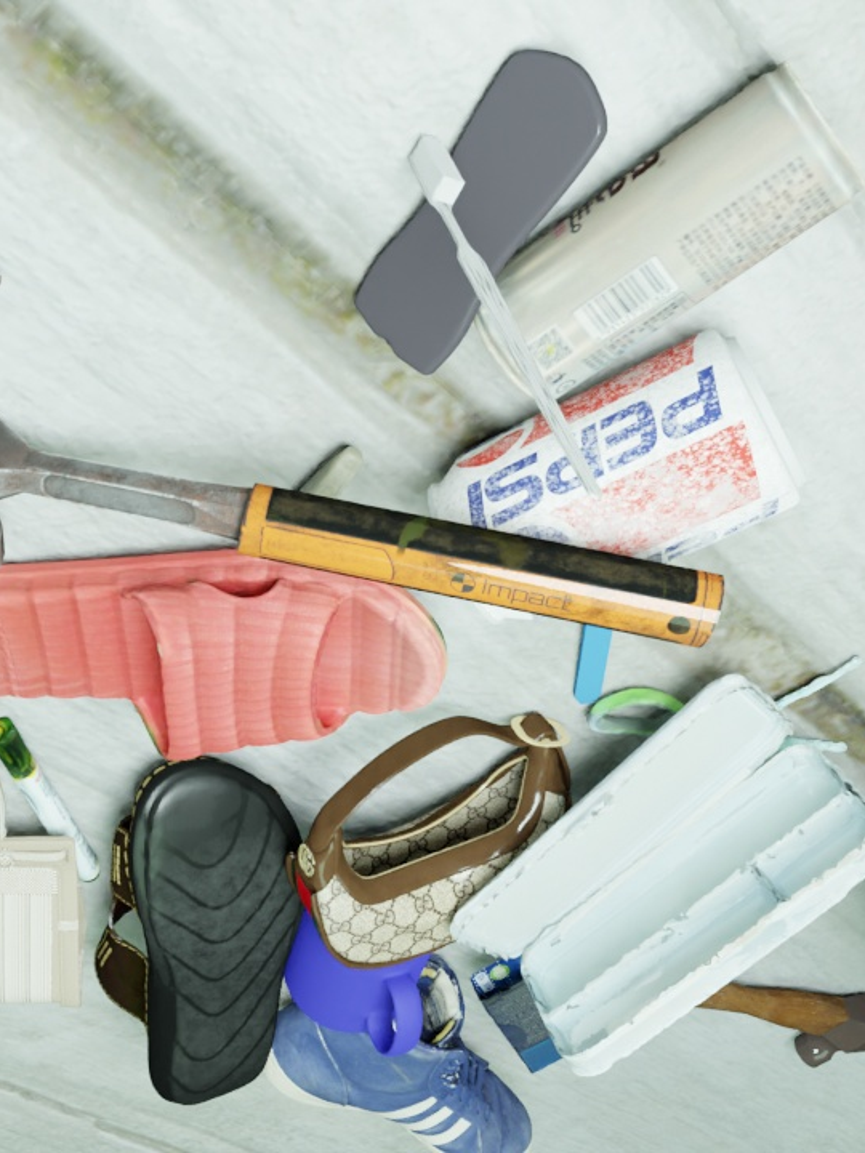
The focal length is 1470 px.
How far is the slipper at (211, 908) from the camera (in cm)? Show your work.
Edges: (223, 760), (172, 1102)
Actual size parallel to the image plane ~ 19.8 cm
Size in the image = sqrt((223 - 172)**2 + (1102 - 760)**2) = 346 px
Depth = focal length * actual size / size in the image = 1470 * 19.8 / 346 = 84.1 cm
